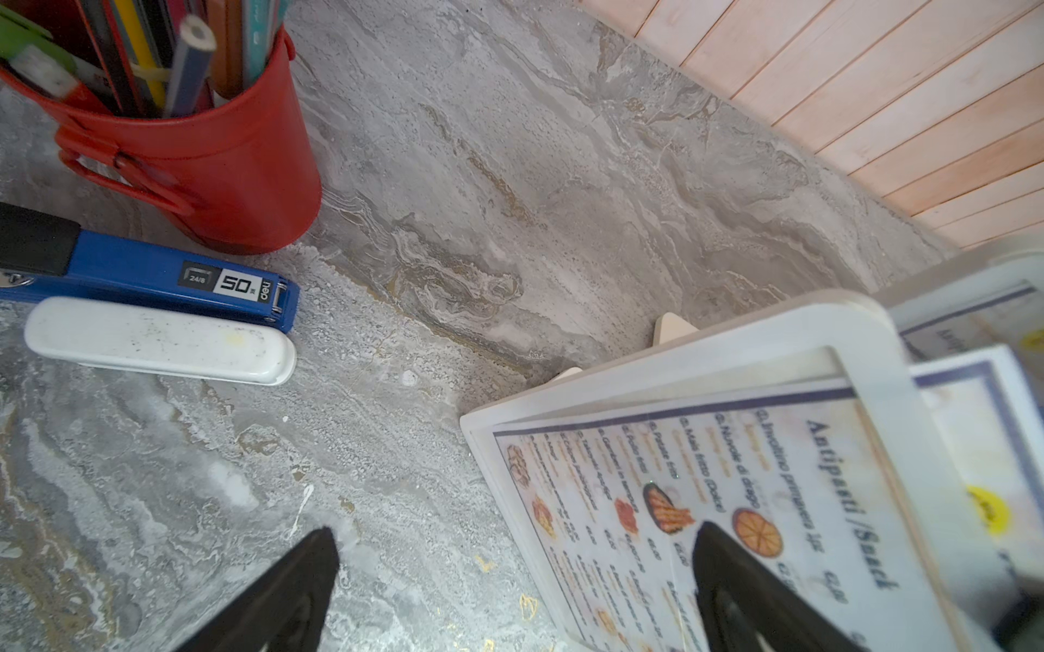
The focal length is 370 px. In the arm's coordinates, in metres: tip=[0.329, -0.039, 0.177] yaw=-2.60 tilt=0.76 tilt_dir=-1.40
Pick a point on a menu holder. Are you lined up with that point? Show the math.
Menu holder: at (828, 333)
Spot straight below the gripper: (434, 469)
Gap right in the picture ≈ 0.053 m
Gap up in the picture ≈ 0.045 m
Picture right, in the arm's axes = (cos(yaw), sin(yaw)) = (cos(-2.60), sin(-2.60)) = (-0.857, -0.516)
Picture up, in the arm's axes = (-sin(yaw), cos(yaw)) = (0.516, -0.857)
Move = gap right · picture right + gap up · picture up = 0.053 · (-0.857, -0.516) + 0.045 · (0.516, -0.857) = (-0.022, -0.066) m
New position = tip + move = (0.329, -0.039) + (-0.022, -0.066) = (0.307, -0.105) m
Length of the move = √((-0.022)² + (-0.066)²) = 0.070 m
Lined up (within 0.02 m)? 0.070 ≥ 0.02, so no
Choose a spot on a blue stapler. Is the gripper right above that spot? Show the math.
Blue stapler: at (92, 261)
Spot straight below the gripper: (434, 469)
Gap right in the picture ≈ -0.168 m
Gap up in the picture ≈ 0.097 m
Picture right, in the arm's axes = (cos(yaw), sin(yaw)) = (cos(-2.60), sin(-2.60)) = (-0.857, -0.516)
Picture up, in the arm's axes = (-sin(yaw), cos(yaw)) = (0.516, -0.857)
Move = gap right · picture right + gap up · picture up = -0.168 · (-0.857, -0.516) + 0.097 · (0.516, -0.857) = (0.194, 0.004) m
New position = tip + move = (0.329, -0.039) + (0.194, 0.004) = (0.523, -0.035) m
Length of the move = √(0.194² + 0.004²) = 0.194 m
Lined up (within 0.02 m)? 0.194 ≥ 0.02, so no
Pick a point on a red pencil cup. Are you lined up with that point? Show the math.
Red pencil cup: at (223, 166)
Spot straight below the gripper: (434, 469)
Gap right in the picture ≈ -0.108 m
Gap up in the picture ≈ 0.131 m
Picture right, in the arm's axes = (cos(yaw), sin(yaw)) = (cos(-2.60), sin(-2.60)) = (-0.857, -0.516)
Picture up, in the arm's axes = (-sin(yaw), cos(yaw)) = (0.516, -0.857)
Move = gap right · picture right + gap up · picture up = -0.108 · (-0.857, -0.516) + 0.131 · (0.516, -0.857) = (0.160, -0.057) m
New position = tip + move = (0.329, -0.039) + (0.160, -0.057) = (0.489, -0.096) m
Length of the move = √(0.160² + (-0.057)²) = 0.170 m
Lined up (within 0.02 m)? 0.170 ≥ 0.02, so no
